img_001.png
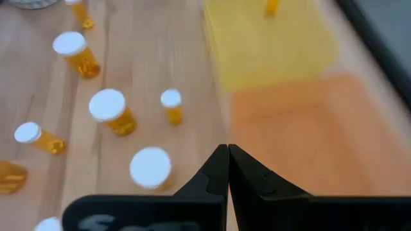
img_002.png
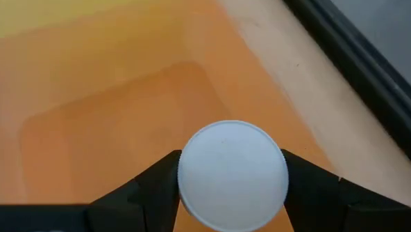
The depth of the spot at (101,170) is 17.0 centimetres.
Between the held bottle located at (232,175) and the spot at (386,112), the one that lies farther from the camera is the spot at (386,112).
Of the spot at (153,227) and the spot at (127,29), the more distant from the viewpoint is the spot at (127,29).
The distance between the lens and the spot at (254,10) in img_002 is 25.1 centimetres.
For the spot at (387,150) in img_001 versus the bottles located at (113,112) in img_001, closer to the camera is the bottles located at (113,112) in img_001.
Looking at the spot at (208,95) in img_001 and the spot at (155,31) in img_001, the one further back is the spot at (155,31) in img_001.
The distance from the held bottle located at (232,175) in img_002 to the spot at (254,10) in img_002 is 21.8 centimetres.
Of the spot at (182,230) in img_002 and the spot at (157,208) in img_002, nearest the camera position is the spot at (157,208) in img_002.
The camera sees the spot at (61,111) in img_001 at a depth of 33.0 centimetres.
